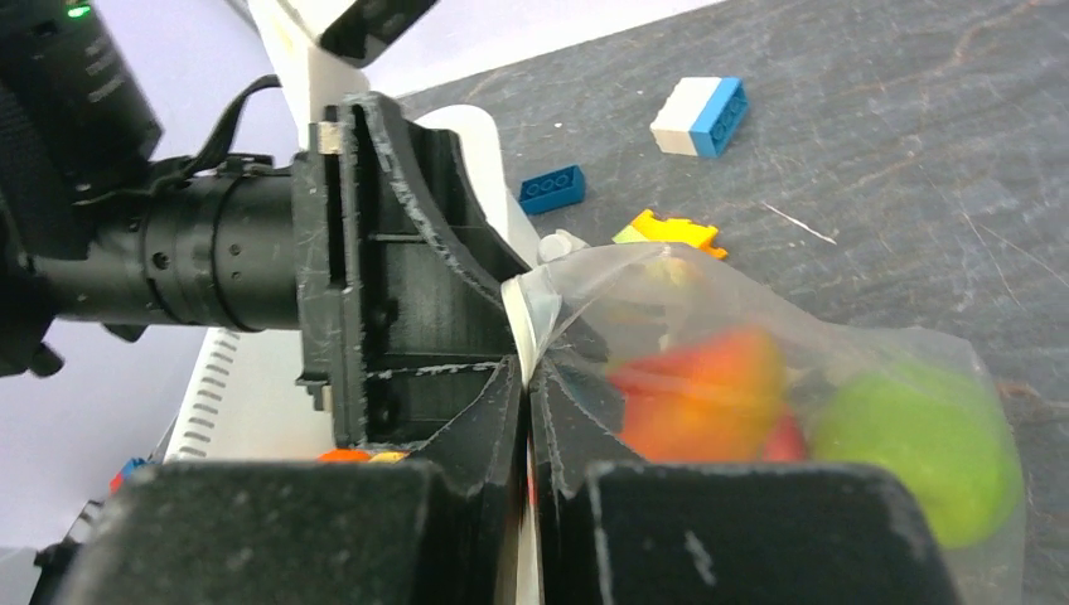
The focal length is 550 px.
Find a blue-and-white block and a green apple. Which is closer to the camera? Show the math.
Blue-and-white block: at (706, 103), depth ~ 47.1 cm
Green apple: at (910, 419), depth ~ 26.1 cm
Comparison: 26.1 < 47.1
Closer: green apple
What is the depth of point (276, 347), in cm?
48.7
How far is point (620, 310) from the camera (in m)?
0.164
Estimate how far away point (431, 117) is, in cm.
45.8
